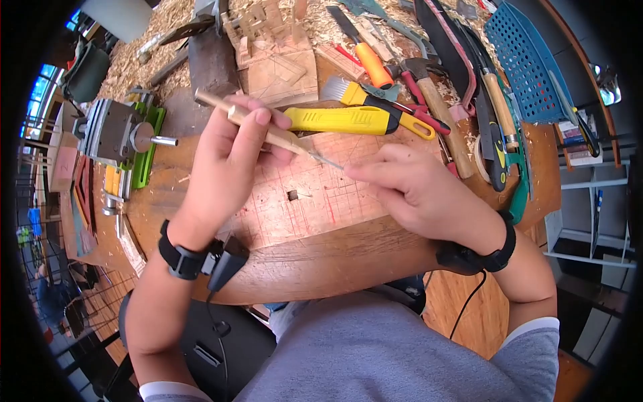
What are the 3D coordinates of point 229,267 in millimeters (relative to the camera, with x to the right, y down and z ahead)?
(-108, 72, 198)

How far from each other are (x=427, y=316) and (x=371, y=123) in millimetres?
1257

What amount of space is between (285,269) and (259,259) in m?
0.037

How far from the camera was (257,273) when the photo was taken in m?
0.252

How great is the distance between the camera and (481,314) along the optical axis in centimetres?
102.0

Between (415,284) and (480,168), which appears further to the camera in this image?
(415,284)

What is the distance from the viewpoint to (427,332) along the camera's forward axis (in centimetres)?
22.8

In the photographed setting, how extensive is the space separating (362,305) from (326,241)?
151 mm

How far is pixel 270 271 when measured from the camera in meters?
0.252

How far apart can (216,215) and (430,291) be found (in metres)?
1.222

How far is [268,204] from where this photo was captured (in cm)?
23.7

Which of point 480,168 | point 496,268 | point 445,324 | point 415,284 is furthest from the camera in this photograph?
point 445,324

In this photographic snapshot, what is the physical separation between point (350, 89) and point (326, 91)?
3.1 cm

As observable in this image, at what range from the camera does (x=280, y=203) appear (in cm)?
23.8

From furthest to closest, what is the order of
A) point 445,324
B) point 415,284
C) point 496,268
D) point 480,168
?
point 445,324 → point 415,284 → point 480,168 → point 496,268

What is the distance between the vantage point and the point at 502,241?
0.151m

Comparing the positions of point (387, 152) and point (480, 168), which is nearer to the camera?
point (387, 152)

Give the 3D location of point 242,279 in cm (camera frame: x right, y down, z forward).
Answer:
(-11.8, 10.8, 25.0)

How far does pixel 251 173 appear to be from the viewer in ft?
0.538

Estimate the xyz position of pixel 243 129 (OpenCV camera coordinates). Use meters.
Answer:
(-0.071, -0.060, 0.154)

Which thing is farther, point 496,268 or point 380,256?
point 380,256

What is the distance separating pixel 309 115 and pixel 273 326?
46.3cm

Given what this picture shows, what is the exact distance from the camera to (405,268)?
10.21 inches
